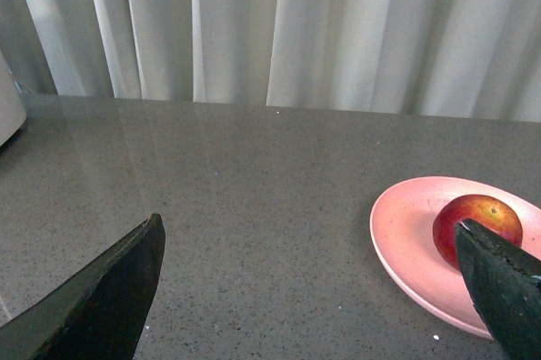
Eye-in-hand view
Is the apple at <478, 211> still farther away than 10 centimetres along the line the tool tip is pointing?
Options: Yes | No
Yes
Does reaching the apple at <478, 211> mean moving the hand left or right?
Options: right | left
right
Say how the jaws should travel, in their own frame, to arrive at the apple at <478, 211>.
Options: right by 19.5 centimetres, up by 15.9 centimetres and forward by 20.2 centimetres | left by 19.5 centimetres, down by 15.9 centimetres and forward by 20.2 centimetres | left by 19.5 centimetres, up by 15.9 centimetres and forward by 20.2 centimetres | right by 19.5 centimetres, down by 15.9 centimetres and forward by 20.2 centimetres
right by 19.5 centimetres, down by 15.9 centimetres and forward by 20.2 centimetres
